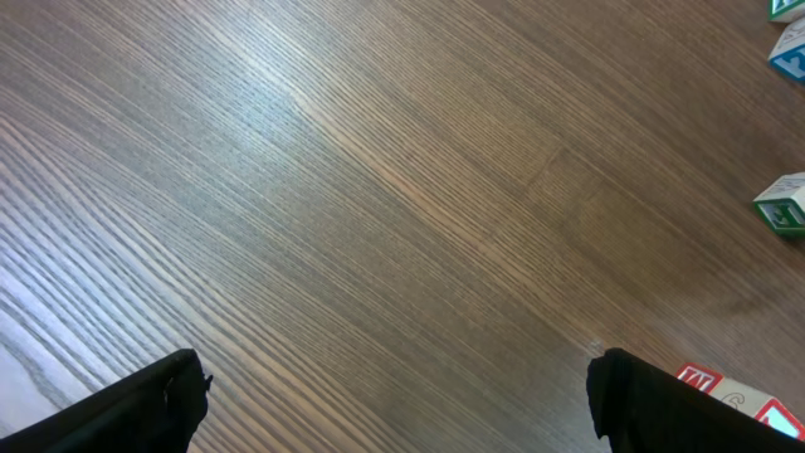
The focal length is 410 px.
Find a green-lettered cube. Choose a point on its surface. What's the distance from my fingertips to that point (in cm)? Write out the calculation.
Where the fingertips would meet: at (401, 371), depth ~ 9.5 cm
Green-lettered cube: at (781, 201), depth ~ 27.1 cm
Ahead = object depth - fingertip depth = 27.1 - 9.5 = 17.6 cm
Right of the fingertips ~ 25.3 cm
Down from the fingertips ~ -5.1 cm
Distance = sqrt(ahead**2 + right**2 + down**2) = sqrt(17.6**2 + 25.3**2 + (-5.1)**2) = 31.2 cm
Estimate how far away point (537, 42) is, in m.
0.29
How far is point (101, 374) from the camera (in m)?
0.26
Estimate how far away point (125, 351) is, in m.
0.26
